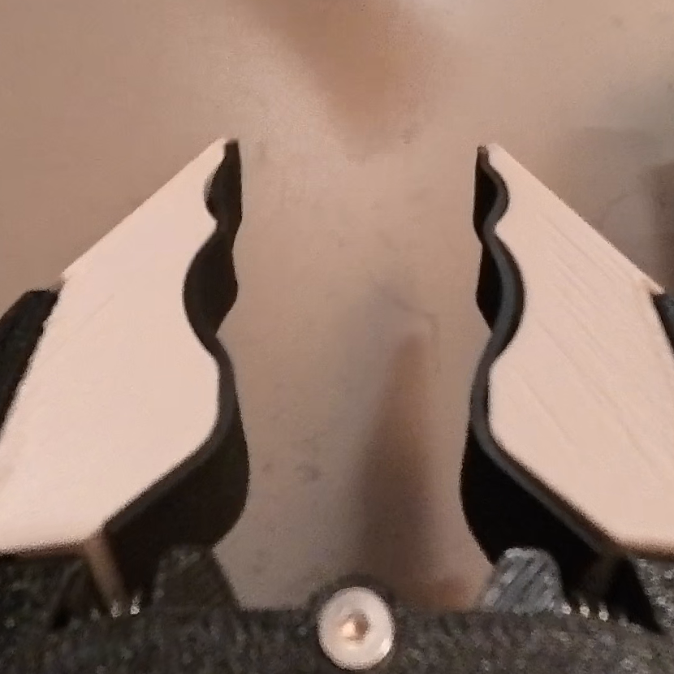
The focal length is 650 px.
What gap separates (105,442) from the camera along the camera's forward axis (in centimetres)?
7.6

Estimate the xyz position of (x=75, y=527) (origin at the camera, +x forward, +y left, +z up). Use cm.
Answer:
(6.9, 2.5, -1.7)

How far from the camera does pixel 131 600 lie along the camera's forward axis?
0.244 ft

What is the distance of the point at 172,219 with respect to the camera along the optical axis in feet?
0.350

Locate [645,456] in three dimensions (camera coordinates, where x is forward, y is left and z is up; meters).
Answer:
(0.072, -0.033, -0.011)

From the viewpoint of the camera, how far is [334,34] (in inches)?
7.64

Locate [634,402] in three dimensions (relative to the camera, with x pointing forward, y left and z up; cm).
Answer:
(7.7, -3.5, -0.6)

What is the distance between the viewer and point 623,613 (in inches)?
2.76

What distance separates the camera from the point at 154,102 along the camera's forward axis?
178 mm

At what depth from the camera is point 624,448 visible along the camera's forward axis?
7.3cm

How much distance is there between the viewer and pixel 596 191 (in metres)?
0.198

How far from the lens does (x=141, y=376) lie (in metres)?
0.082
